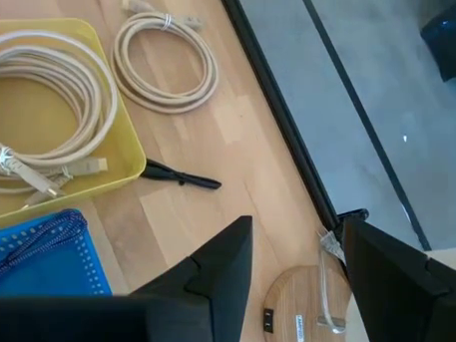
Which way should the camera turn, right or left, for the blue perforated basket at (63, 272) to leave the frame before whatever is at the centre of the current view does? right
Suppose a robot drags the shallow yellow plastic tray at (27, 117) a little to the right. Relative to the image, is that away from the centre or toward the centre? toward the centre
